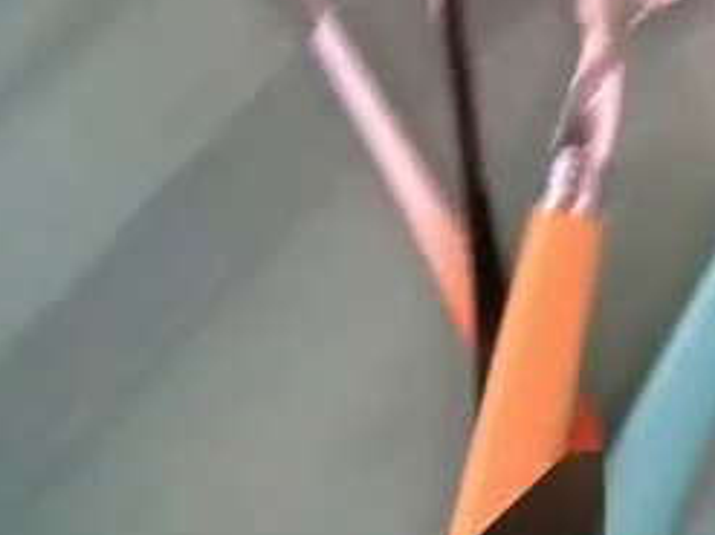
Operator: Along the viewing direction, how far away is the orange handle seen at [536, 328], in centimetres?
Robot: Approximately 16.4 cm
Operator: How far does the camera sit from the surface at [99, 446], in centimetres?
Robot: Approximately 20.2 cm
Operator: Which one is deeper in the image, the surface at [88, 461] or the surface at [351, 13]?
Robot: The surface at [88, 461]
